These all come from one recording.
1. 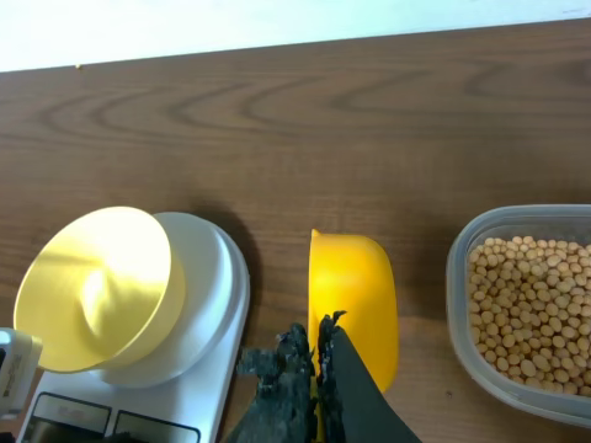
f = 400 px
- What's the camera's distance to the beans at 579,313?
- 222 millimeters
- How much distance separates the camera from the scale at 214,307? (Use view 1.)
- 296 millimeters
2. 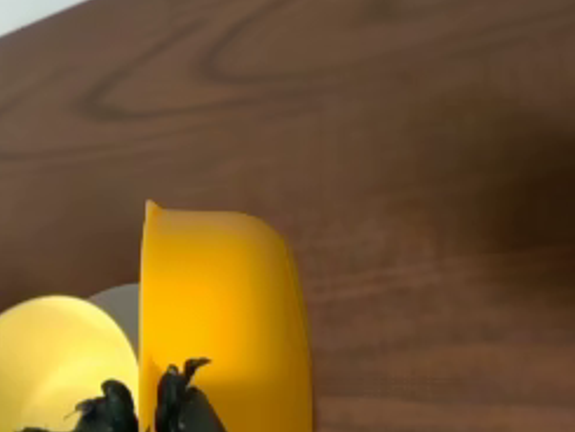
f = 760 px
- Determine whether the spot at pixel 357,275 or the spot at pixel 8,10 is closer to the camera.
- the spot at pixel 357,275
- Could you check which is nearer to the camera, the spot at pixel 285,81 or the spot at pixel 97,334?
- the spot at pixel 97,334
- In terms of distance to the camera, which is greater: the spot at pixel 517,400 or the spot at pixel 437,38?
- the spot at pixel 437,38
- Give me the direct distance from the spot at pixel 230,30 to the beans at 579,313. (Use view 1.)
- 459 millimeters
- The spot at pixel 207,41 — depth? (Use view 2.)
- 479 millimeters
